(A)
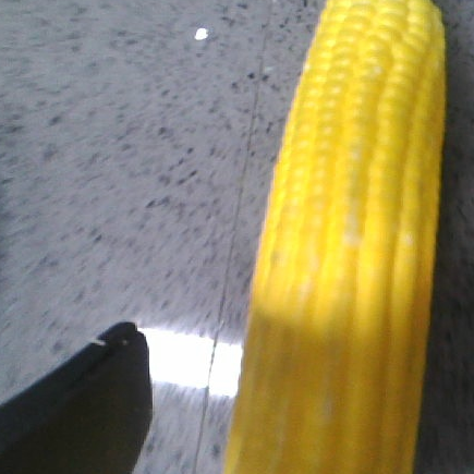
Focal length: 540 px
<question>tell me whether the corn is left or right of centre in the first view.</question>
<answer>right</answer>
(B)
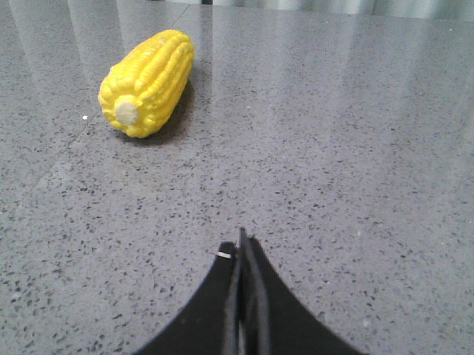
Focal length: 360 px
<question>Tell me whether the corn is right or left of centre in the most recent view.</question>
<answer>left</answer>
